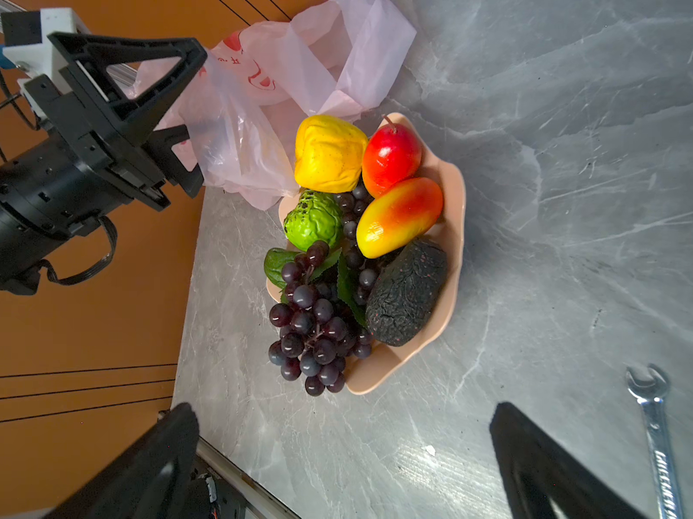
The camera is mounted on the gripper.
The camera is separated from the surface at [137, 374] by 694 mm.
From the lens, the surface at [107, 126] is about 176 mm away.
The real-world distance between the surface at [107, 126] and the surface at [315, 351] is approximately 197 mm.
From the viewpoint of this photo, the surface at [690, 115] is 190 mm away.
